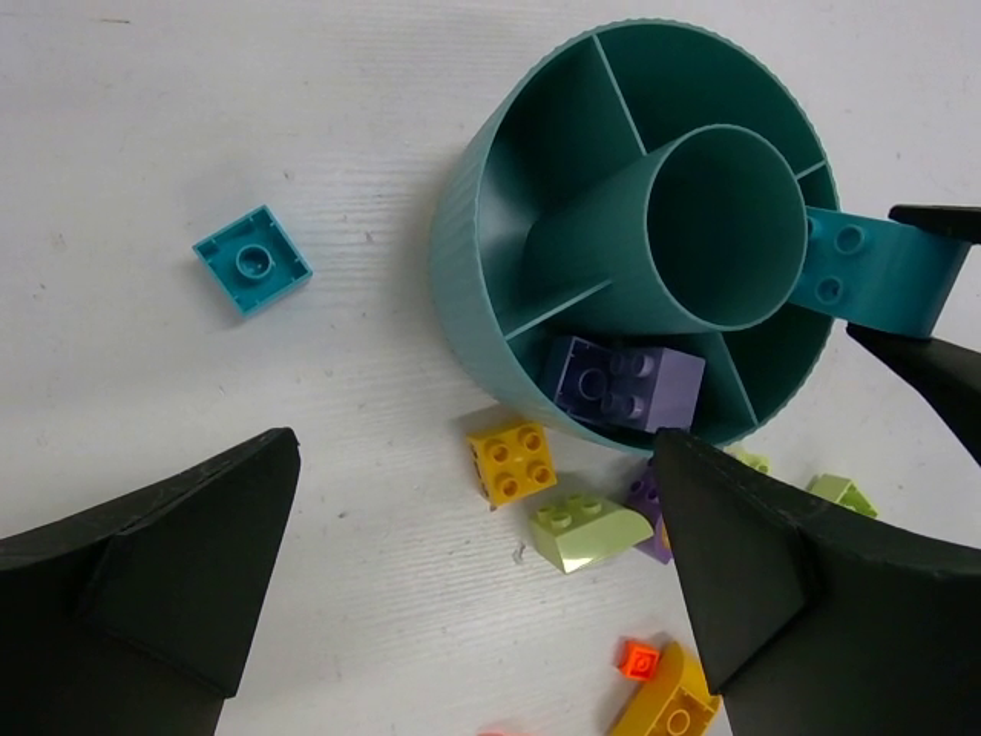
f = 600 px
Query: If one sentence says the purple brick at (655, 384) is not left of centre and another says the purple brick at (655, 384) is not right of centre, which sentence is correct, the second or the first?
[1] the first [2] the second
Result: [1] the first
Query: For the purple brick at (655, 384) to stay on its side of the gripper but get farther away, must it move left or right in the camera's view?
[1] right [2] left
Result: [1] right
